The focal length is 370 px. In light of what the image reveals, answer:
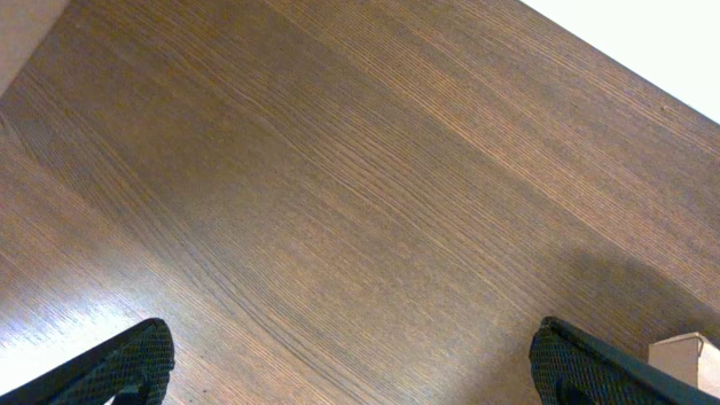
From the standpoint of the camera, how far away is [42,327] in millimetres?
379

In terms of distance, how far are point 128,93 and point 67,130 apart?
0.078 meters

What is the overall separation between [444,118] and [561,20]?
15.3 centimetres

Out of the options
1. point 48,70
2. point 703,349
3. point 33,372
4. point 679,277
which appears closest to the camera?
point 703,349

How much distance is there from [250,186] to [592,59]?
364 millimetres

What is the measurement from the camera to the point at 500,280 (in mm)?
356

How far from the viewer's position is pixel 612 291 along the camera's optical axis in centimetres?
34.9

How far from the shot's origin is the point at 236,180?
37.9cm

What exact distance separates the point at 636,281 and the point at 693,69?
21.1cm

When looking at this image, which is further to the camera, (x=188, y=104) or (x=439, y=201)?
(x=188, y=104)

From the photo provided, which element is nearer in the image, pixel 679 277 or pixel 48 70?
pixel 679 277

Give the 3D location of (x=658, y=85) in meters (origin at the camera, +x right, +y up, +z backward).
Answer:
(0.292, 0.114, -0.361)

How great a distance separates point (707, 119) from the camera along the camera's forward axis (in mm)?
356

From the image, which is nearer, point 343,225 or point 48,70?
point 343,225

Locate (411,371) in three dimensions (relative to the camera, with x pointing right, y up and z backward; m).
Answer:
(0.049, -0.161, -0.354)

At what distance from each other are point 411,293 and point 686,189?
281mm

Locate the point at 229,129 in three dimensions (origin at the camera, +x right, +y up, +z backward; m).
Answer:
(-0.134, 0.076, -0.384)

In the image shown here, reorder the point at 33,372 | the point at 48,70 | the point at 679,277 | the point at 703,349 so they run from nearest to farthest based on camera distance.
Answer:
the point at 703,349 < the point at 679,277 < the point at 33,372 < the point at 48,70

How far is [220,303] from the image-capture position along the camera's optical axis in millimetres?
370

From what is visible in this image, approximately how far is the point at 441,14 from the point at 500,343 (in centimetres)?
33.1

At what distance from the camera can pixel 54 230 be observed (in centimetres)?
38.7

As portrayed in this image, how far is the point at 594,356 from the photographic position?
0.072 metres

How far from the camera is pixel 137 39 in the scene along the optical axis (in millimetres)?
398
